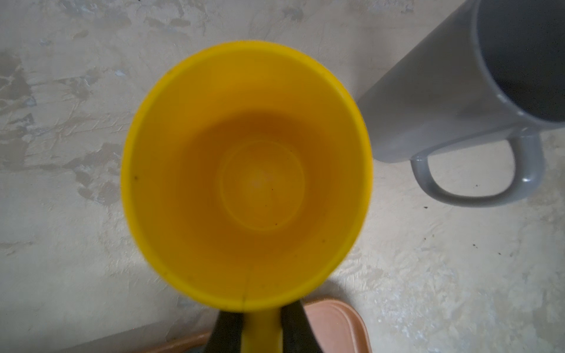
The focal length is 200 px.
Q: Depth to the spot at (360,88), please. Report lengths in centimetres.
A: Around 21.2 cm.
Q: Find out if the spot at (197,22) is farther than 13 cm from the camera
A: Yes
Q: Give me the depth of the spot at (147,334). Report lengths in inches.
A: Somewhere near 6.4 in.
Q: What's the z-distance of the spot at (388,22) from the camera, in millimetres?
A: 227 mm, roughly.
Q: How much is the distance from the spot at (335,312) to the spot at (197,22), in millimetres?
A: 294 mm or so.
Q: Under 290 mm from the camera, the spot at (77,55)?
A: Yes
